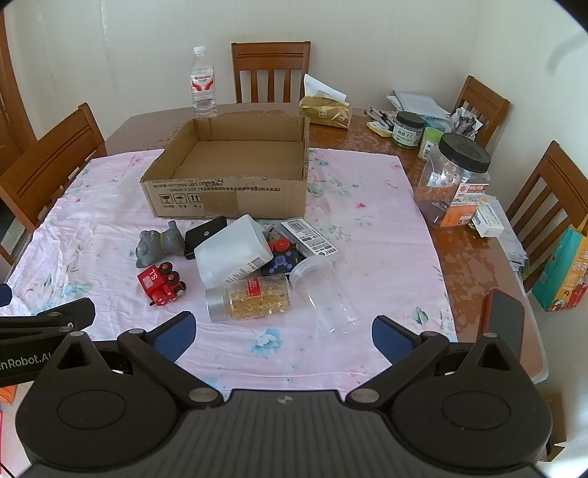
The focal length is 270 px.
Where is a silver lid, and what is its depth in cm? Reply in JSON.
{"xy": [215, 296], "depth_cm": 28.7}
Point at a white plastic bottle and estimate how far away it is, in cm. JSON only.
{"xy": [203, 70], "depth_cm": 53.3}
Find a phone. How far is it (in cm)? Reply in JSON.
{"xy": [503, 312], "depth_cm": 29.6}
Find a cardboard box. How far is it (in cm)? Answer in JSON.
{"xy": [233, 165], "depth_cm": 49.3}
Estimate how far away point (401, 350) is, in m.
0.101
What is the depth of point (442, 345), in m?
0.077
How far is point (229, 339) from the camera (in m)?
0.297
